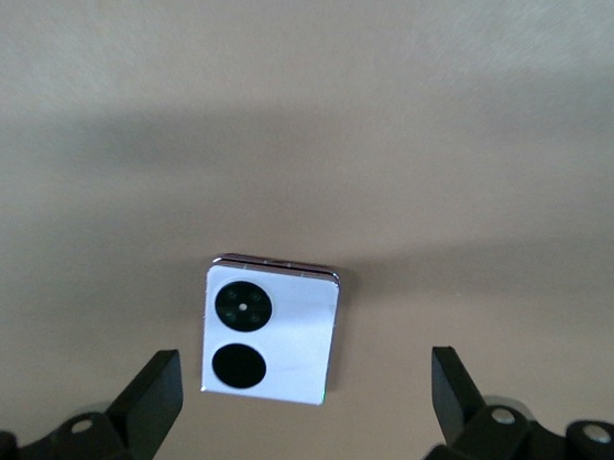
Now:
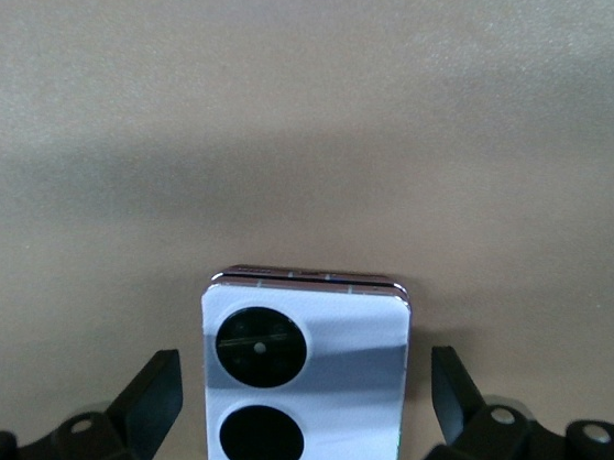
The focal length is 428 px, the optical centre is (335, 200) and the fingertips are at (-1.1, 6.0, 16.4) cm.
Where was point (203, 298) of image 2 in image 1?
[207, 273]
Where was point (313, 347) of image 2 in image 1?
[276, 308]
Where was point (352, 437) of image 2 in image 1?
[297, 367]
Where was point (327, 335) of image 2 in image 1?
[285, 301]
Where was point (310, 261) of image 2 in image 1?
[279, 253]
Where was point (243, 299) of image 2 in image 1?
[234, 276]
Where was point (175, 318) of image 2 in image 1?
[186, 285]
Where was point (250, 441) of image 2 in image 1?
[231, 366]
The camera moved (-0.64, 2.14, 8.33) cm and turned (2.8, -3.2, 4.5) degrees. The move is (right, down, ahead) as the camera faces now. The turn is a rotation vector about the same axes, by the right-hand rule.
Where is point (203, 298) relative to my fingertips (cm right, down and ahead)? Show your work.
Match in image 1: (207, 273)
Lens distortion: small
With the camera's turn undone = (207, 273) rotated by (-2.8, 3.2, -4.5) degrees = (238, 302)
Parallax in x = 238 − 203 = 35 px
Pixels from centre = 238 − 335 = -97 px
Depth = (focal length × move right − pixels from centre × move ahead) / parallax = (428 × (-0.64) − (-97) × 8.33) / 35 = (-273.92 − (-808.01)) / 35 = 534.09 / 35 = 15.3 cm
Right of the camera = (x − centre x) × depth / focal length = (203 − 335) × 15.3 / 428 = -4.7 cm
Down from the camera = (y − centre y) × depth / focal length = (298 − 200) × 15.3 / 428 = 3.5 cm
From the fingertips = (right, down, depth) − fingertips = (-4.7, 3.5, 15.3) − (-1.1, 6.0, 16.4) = (-3.6, -2.5, -1.1) cm
Would the fingertips close on that exact spot? no
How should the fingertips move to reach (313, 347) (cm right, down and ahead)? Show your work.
Match in image 1: (276, 308)
Lens distortion: small, but the parallax is too slight for a reliable depth
Depth ≈ 14.5 cm
Right of the camera = (x − centre x) × depth / focal length = (313 − 335) × 14.5 / 428 = -0.7 cm
Down from the camera = (y − centre y) × depth / focal length = (347 − 200) × 14.5 / 428 = 5.0 cm
From the fingertips = (right, down, depth) − fingertips = (-0.7, 5.0, 14.5) − (-1.1, 6.0, 16.4) = (0.4, -1.0, -1.9) cm
Would the fingertips close on that exact spot? maybe
